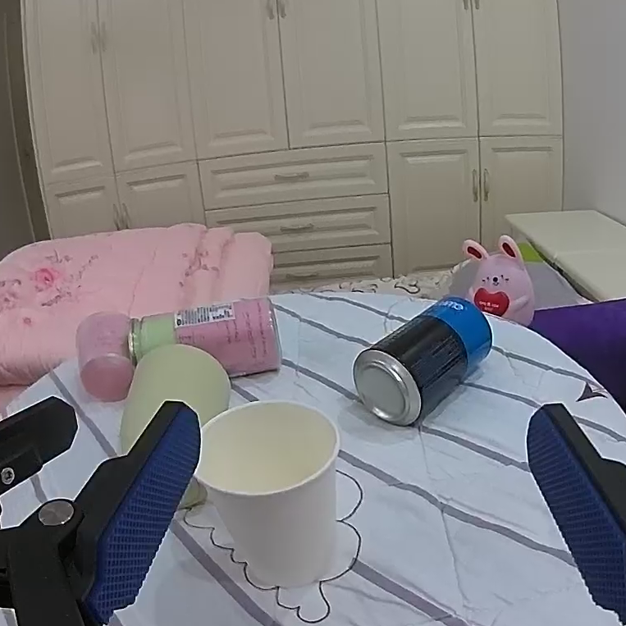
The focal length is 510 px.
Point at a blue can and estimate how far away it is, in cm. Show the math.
Position in the image: (418, 366)
Opposite edges: (402, 326), (447, 394)
Size in pixels = √((447 - 402)² + (394 - 326)²) = 82 px
Actual size ≈ 6.2 cm
Distance from the camera = focal length × actual size / size in pixels = 510 × 6.2 / 82 = 38.6 cm
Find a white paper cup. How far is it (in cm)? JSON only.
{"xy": [267, 473], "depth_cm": 25.7}
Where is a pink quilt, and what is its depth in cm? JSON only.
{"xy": [2, 325], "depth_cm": 89.7}
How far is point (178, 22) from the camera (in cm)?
178.7
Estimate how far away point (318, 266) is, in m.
2.181
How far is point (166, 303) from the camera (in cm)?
108.8
